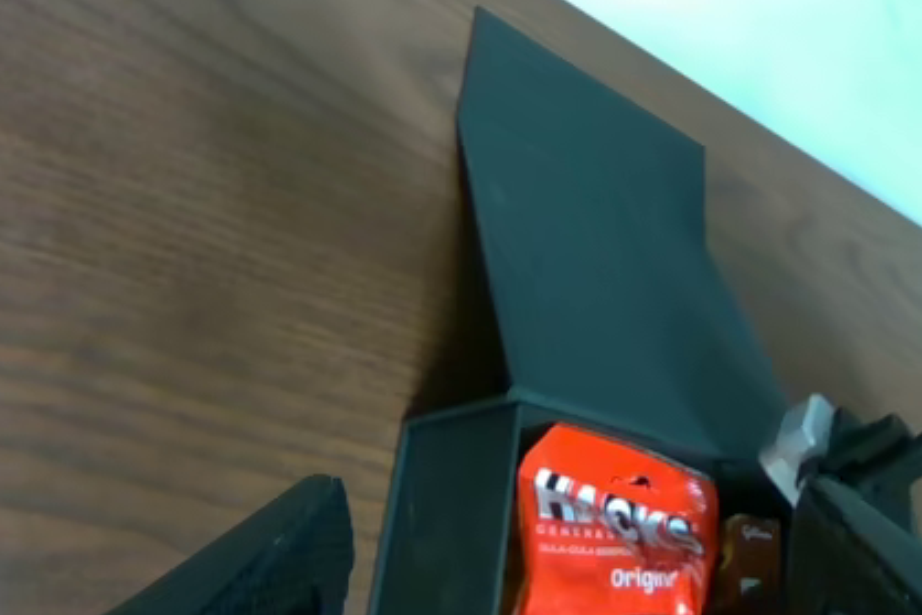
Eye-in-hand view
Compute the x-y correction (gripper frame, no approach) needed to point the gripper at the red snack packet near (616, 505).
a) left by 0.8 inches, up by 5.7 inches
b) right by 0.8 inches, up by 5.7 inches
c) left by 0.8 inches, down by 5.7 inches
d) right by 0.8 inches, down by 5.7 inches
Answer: d)
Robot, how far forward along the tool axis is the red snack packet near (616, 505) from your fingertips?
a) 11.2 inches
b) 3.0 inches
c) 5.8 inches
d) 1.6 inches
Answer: c)
